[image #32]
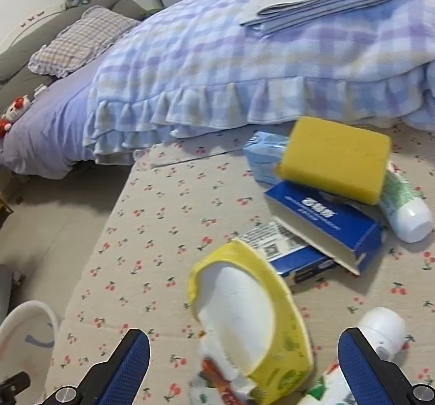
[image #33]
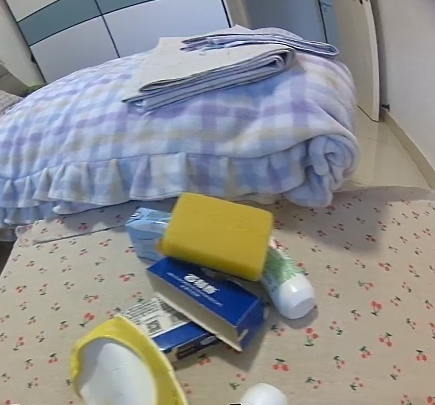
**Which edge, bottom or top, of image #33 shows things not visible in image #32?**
top

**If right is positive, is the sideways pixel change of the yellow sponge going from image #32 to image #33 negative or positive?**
negative

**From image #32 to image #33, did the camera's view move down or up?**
up

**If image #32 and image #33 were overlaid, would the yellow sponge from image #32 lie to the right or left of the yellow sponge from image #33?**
right

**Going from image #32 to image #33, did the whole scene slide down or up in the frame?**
down

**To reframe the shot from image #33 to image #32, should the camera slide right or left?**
left

